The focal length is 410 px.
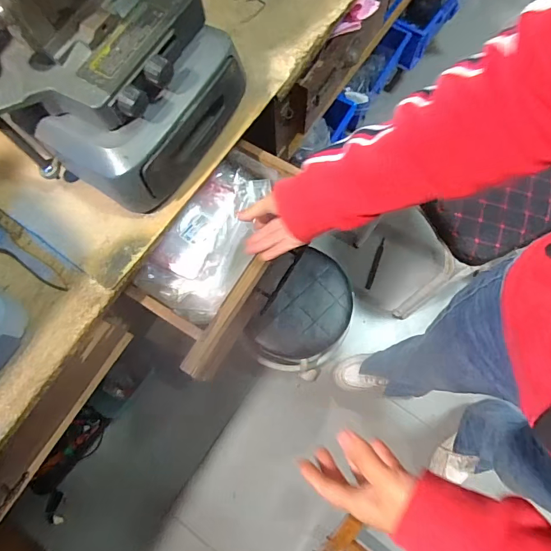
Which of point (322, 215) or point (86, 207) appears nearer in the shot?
point (322, 215)

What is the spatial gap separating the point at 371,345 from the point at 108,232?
871mm

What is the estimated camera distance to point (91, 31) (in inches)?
15.55

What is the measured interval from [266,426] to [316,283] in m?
0.47

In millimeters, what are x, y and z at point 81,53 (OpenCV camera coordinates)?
(-192, -220, 398)

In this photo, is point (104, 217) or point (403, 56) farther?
point (403, 56)

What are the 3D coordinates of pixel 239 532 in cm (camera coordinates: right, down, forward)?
(-10.0, 71.1, 112.9)

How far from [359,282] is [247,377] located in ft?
1.43

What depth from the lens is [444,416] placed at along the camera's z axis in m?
1.15

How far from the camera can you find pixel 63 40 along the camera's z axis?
389mm

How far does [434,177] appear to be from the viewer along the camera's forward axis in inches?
13.56

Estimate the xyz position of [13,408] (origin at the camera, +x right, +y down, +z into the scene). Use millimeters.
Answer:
(-288, 147, 441)

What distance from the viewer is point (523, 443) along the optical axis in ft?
2.01

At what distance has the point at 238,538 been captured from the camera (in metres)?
1.12

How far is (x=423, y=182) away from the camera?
1.148ft

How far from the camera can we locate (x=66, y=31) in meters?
0.39

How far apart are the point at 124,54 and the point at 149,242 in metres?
0.20

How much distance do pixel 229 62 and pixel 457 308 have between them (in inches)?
16.14

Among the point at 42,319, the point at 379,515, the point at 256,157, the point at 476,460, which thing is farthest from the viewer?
the point at 476,460

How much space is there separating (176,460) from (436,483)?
102.0 centimetres

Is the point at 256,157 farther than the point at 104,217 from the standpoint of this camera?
Yes

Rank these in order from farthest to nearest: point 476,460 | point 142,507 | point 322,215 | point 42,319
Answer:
point 142,507, point 476,460, point 42,319, point 322,215

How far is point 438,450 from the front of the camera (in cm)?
109.5
